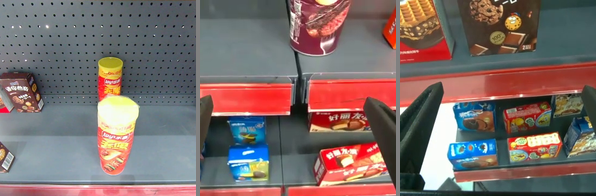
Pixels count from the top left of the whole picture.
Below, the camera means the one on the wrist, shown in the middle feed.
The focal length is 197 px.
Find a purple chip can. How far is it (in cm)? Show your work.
Position in the image: (318, 24)
Opposite edges: (290, 28), (342, 28)
Size in the image = 342 - 290 = 52 px
Actual size ≈ 6.3 cm
Distance = focal length × actual size / size in the image = 197 × 6.3 / 52 = 23.9 cm
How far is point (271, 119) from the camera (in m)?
0.686
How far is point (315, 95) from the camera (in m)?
0.244
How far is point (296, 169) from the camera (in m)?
0.587
